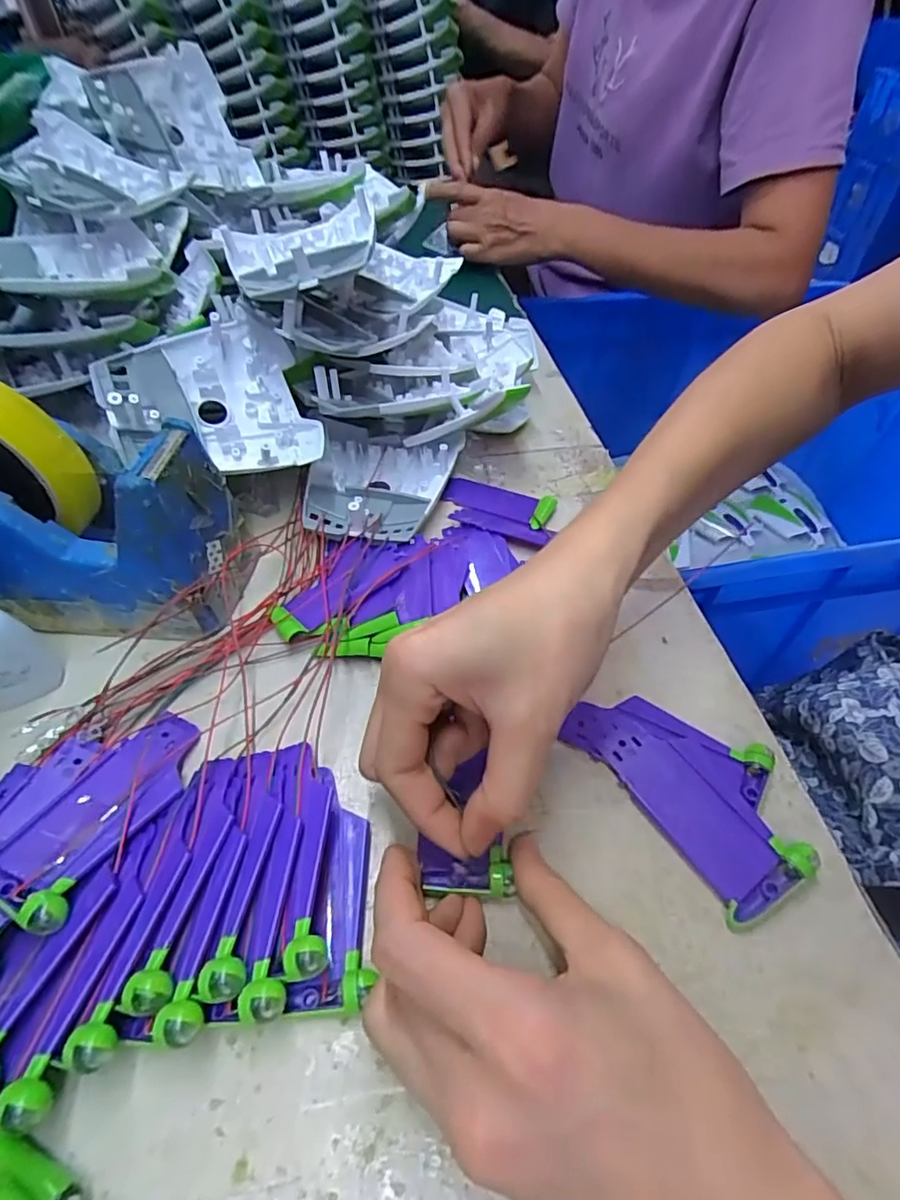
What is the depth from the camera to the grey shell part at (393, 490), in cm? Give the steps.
Opposite edges: (306, 479), (450, 478)
Actual size across the line of sight: about 9.0 cm
Apparent size = sqrt((450 - 306)^2 + (479 - 478)^2) = 144 px
Focal length: about 580 px
Depth = focal length * actual size / apparent size = 580 * 9.0 / 144 = 36.2 cm
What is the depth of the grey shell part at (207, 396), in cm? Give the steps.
Opposite edges: (107, 422), (321, 423)
Actual size across the line of sight: about 12.1 cm
Apparent size = sqrt((321 - 107)^2 + (423 - 422)^2) = 214 px
Depth = focal length * actual size / apparent size = 580 * 12.1 / 214 = 32.8 cm
